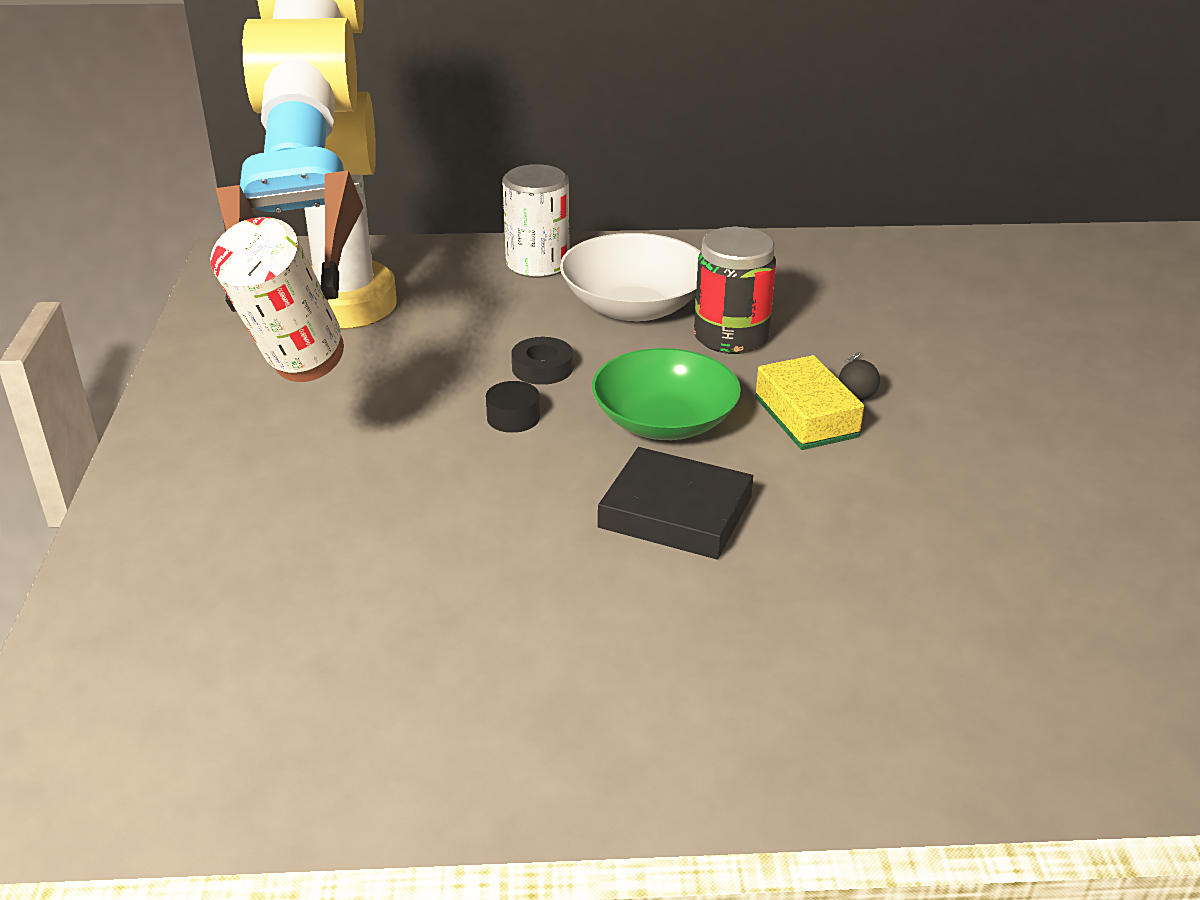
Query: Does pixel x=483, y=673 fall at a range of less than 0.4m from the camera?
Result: Nope
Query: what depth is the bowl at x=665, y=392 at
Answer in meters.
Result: 1.23
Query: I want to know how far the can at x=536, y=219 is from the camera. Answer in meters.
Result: 1.39
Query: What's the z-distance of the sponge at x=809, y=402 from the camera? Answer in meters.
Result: 1.16
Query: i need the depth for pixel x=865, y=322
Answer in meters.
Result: 1.36
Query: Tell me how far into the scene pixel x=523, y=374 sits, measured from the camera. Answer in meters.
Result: 1.25
